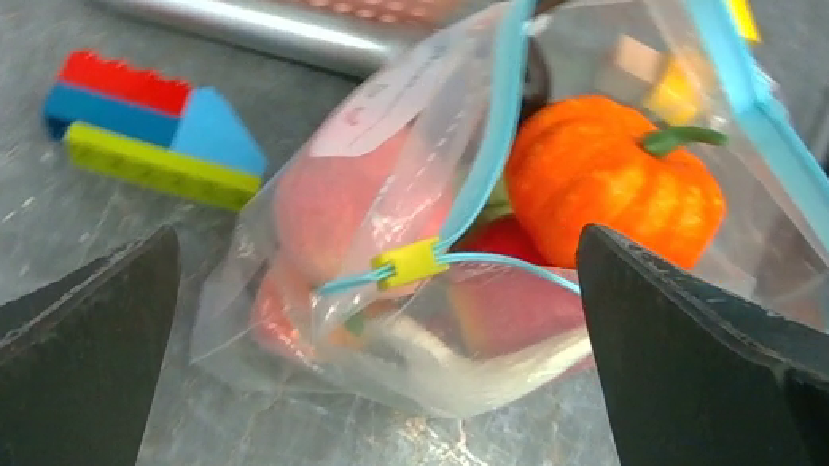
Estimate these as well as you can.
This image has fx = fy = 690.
distance camera to the pumpkin near (602,169) - 23.7cm
the pumpkin near (602,169) lateral offset - 7.7cm right
